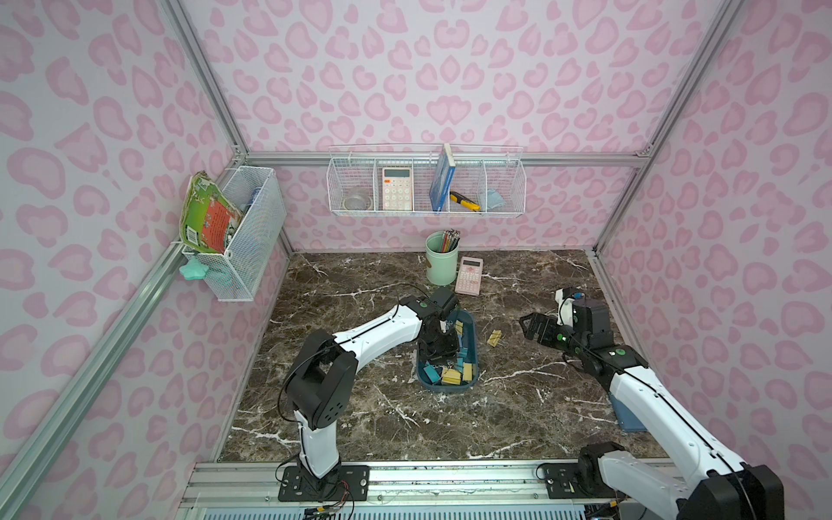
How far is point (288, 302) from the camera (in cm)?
109.1
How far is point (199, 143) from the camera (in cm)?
79.9
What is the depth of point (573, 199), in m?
1.112
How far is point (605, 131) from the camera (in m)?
0.932
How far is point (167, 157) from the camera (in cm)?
71.2
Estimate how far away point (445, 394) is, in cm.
88.2
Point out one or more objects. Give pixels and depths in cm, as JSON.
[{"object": "white orange calculator", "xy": [396, 181], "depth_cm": 95.5}, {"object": "mint green pen cup", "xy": [442, 270], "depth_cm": 111.0}, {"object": "green red booklet", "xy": [207, 219], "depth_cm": 74.5}, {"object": "yellow black utility knife", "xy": [457, 196], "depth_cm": 99.7}, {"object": "blue book", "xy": [443, 178], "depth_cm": 88.8}, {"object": "white mesh side basket", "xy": [235, 274], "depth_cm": 74.0}]
